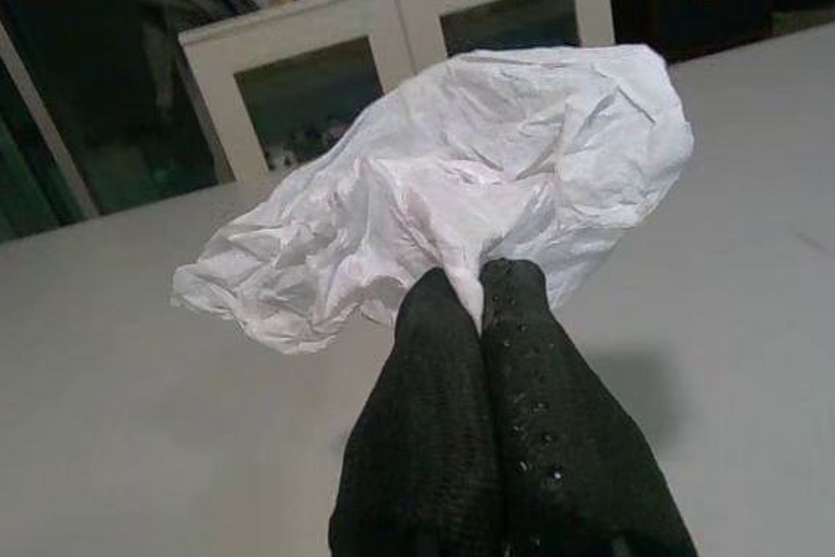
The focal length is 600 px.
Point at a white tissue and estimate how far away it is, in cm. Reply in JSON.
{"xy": [537, 153], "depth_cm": 12.3}
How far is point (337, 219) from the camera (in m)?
0.130
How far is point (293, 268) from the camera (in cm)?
13.7
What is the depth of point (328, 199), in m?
0.132
